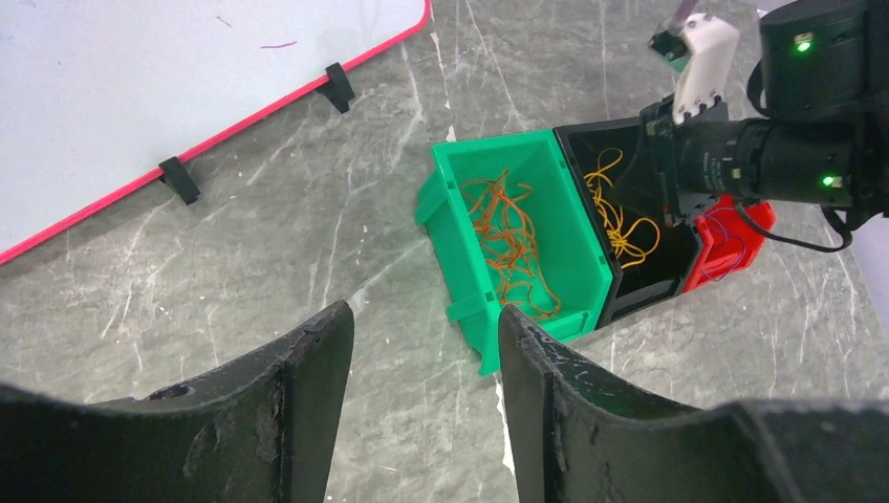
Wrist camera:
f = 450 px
How far the fingers are from the adjoining green bin at x=471, y=159 in millimeters? Tell me briefly.
Around 240 millimetres to the adjoining green bin at x=471, y=159.
Along the approach axis only, how far from the fingertips to the black bin at x=649, y=288 in millimeters? Tell me briefly.
167 millimetres ahead.
Is the gripper more to the left than the black bin at x=649, y=288 is? Reply YES or NO.
YES.
